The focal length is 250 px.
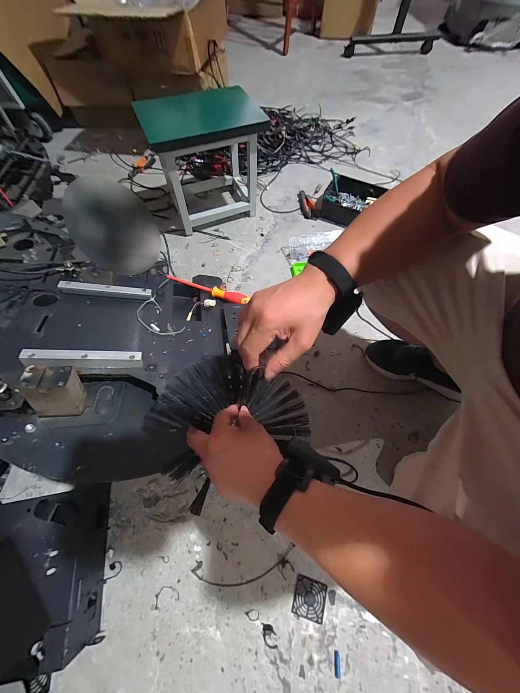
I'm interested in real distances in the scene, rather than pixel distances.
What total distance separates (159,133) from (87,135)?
0.79 meters

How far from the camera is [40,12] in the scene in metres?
0.90

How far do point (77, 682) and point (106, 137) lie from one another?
1907 mm

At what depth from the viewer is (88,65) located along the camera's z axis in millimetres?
1017

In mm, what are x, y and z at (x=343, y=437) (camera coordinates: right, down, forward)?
(210, 228, 616)

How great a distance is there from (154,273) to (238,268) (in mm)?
277

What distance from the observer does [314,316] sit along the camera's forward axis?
11.38 inches

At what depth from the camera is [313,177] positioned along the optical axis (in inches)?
41.82

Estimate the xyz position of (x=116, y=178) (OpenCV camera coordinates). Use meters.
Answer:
(-0.633, -0.739, 1.081)

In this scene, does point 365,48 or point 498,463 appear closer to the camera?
point 498,463

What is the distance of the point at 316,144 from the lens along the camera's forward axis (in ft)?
3.81

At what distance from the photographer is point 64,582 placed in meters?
0.43

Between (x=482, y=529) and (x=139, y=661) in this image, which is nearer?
(x=482, y=529)

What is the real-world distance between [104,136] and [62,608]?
1783mm

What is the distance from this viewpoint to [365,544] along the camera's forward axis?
0.686 feet

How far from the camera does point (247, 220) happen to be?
944mm

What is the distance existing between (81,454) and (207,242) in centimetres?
75.4

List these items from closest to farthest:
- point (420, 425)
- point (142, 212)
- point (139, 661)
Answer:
1. point (139, 661)
2. point (420, 425)
3. point (142, 212)

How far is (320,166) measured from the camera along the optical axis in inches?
43.56

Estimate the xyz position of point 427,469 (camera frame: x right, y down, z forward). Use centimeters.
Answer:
(21.0, 15.4, 30.8)

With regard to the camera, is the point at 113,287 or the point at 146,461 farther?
the point at 113,287

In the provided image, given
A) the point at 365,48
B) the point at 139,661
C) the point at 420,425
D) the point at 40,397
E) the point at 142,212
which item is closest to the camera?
the point at 40,397

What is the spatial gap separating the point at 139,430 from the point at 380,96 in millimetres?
2083
